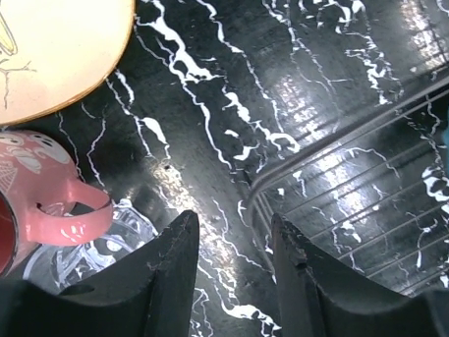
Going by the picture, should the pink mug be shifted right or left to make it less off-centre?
right
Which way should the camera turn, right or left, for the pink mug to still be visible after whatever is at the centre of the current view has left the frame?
left
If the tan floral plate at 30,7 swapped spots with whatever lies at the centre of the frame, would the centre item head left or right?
left
